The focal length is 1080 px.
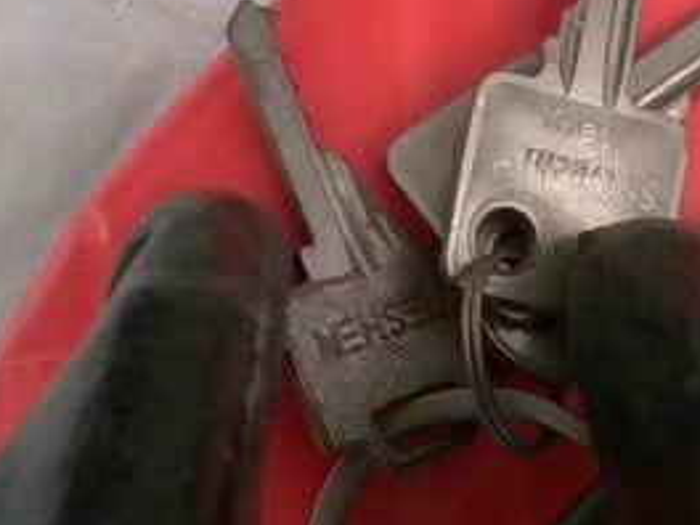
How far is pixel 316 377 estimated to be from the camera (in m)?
0.105

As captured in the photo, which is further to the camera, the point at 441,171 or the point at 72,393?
the point at 441,171

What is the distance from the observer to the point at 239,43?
120mm

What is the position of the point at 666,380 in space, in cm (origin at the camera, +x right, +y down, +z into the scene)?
(2.2, 0.8, 7.3)

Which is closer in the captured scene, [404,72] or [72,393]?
[72,393]

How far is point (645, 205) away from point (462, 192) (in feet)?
0.061

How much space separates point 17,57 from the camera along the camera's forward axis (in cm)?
55.8

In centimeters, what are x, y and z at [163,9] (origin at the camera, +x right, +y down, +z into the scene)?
(-10.0, -13.6, 56.6)

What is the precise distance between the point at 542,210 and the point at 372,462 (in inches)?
1.20

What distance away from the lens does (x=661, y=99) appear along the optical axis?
11.2cm

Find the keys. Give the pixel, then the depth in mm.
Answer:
[539, 216], 109 mm

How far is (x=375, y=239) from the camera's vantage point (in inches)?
4.31

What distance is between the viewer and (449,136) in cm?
11.0

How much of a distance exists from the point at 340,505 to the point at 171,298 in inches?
1.52

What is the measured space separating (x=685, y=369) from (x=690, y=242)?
28mm

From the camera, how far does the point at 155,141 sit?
0.128 meters

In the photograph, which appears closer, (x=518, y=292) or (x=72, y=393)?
(x=72, y=393)

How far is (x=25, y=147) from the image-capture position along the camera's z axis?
0.552 meters
